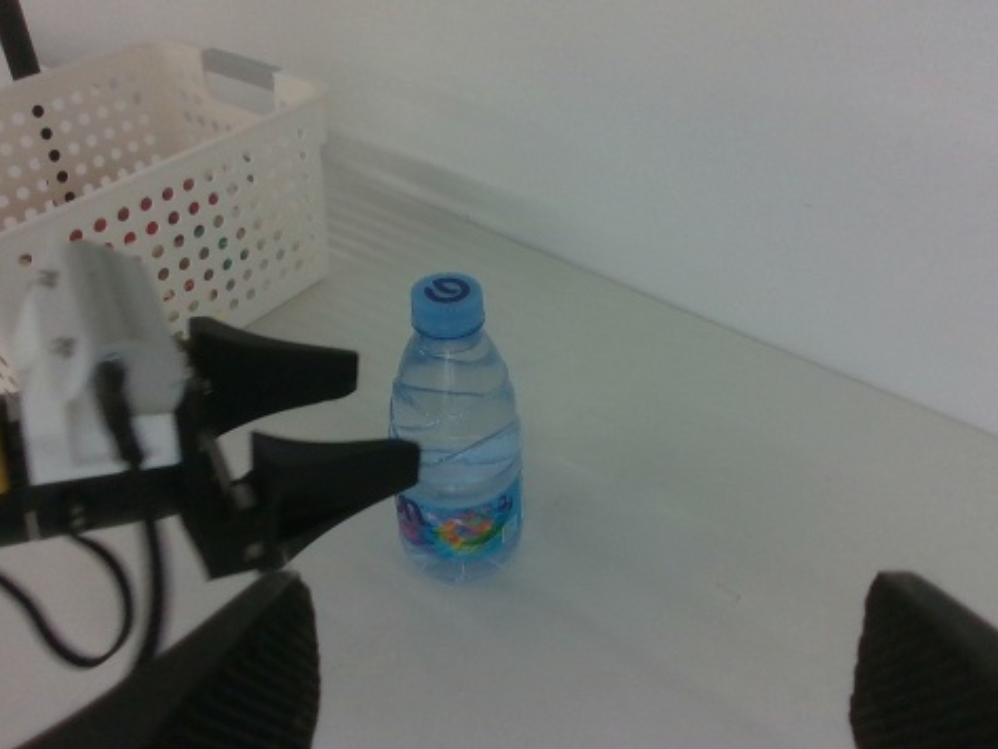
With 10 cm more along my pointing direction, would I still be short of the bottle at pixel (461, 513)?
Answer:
yes
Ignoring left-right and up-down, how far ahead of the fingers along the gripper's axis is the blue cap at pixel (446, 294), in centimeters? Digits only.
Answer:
29.4
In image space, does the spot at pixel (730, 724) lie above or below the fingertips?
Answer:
below
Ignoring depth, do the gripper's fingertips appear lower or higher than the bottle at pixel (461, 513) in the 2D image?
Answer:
lower
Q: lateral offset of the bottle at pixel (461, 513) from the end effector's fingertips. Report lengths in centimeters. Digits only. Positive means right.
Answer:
-4.6
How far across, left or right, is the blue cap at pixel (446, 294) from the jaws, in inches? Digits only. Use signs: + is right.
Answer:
-1.9
